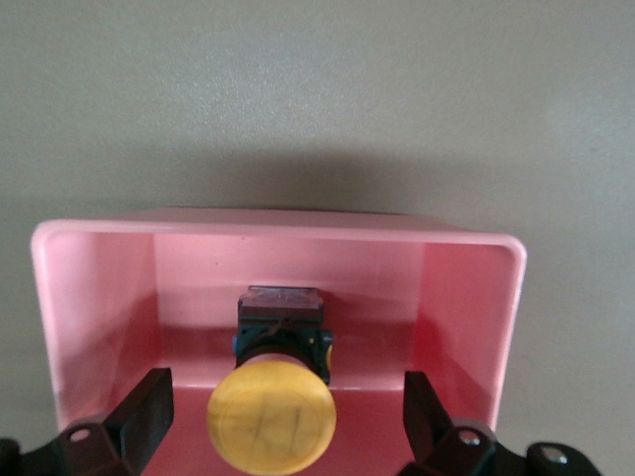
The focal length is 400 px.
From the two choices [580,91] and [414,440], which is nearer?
[414,440]

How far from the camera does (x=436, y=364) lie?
0.176m

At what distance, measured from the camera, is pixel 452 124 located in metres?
0.178

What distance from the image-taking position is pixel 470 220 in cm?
18.9

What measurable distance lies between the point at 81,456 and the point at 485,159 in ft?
0.610

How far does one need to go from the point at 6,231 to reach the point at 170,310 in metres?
0.082

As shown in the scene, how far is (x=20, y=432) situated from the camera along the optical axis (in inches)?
8.04

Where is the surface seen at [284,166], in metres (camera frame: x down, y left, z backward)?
(-0.033, 0.015, -0.179)

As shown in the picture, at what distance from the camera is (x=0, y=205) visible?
178mm

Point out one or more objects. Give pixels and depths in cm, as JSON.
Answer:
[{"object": "yellow cap", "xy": [272, 418], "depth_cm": 11.5}]

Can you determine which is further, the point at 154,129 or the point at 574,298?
the point at 574,298

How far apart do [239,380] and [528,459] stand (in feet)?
0.256

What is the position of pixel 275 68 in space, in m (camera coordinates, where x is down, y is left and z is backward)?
(-0.073, 0.018, -0.170)

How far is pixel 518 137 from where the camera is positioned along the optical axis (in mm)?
181

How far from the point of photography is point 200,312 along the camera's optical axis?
7.56 inches

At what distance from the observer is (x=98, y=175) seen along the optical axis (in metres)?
0.177

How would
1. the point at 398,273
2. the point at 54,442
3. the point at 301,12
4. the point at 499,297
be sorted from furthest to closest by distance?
the point at 398,273, the point at 301,12, the point at 499,297, the point at 54,442
